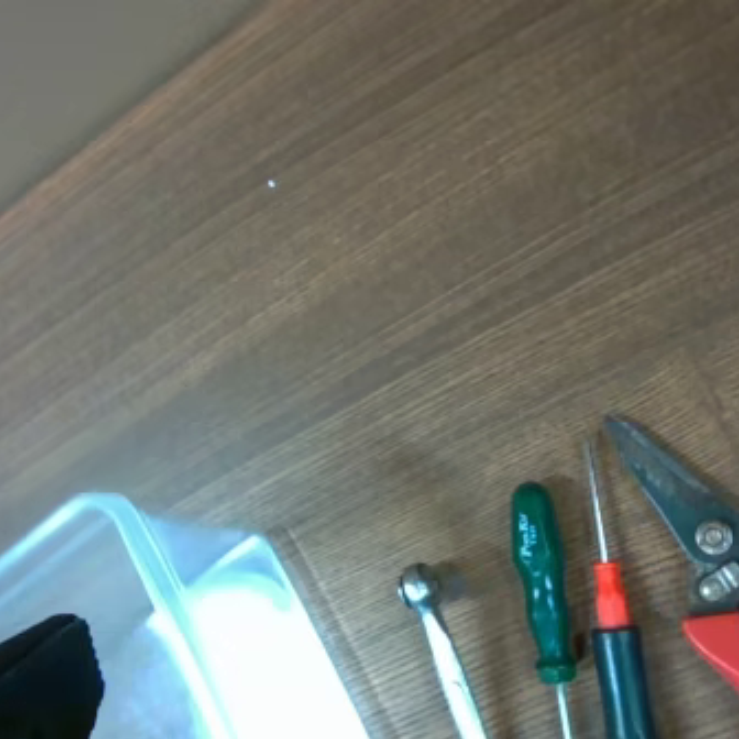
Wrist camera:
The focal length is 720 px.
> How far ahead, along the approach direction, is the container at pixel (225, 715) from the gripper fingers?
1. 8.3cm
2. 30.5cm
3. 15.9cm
3. 15.9cm
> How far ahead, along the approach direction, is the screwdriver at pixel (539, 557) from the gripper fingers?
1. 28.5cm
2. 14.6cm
2. 14.6cm
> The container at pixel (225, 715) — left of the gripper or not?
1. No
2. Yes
2. Yes
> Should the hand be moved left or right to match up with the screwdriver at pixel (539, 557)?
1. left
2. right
2. right
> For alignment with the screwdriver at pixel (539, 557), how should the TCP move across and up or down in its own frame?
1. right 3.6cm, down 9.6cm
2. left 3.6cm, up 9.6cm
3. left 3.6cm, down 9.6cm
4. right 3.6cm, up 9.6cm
1. right 3.6cm, down 9.6cm
